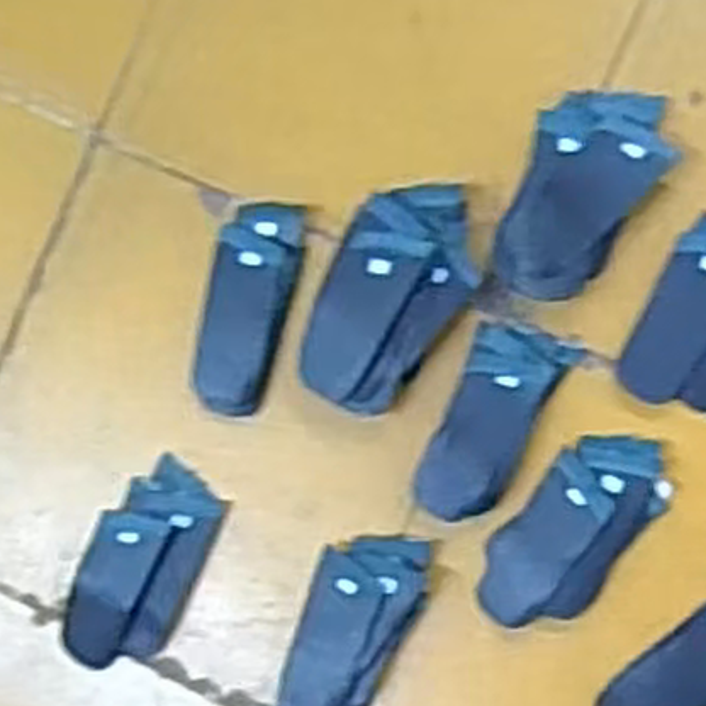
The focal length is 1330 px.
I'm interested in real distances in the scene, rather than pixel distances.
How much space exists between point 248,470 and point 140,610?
7.6 centimetres

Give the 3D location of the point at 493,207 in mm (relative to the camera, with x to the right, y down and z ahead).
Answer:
(59, -61, 564)

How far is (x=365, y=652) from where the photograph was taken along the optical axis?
547 millimetres

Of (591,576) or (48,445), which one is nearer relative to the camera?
(591,576)

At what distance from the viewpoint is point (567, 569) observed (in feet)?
1.76

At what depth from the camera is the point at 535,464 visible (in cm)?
54.5

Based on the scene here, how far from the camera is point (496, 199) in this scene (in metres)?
0.57

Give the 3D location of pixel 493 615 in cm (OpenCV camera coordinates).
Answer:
(5.8, 10.9, 54.6)

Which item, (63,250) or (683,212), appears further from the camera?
(63,250)

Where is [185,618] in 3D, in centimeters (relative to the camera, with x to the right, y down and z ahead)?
(-7.3, 11.6, 58.0)

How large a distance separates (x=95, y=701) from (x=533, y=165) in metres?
0.30

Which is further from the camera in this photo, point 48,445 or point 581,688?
point 48,445

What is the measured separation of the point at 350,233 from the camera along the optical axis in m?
0.57

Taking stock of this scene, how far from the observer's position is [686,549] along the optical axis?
53.2 centimetres

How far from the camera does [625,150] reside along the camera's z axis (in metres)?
0.54

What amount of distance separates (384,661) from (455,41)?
26.4cm

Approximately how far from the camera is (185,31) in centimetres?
60.4

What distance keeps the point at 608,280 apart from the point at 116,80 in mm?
235

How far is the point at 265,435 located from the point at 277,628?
0.274ft

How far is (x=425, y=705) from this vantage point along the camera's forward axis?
551 mm

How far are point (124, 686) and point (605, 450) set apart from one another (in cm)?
23.3
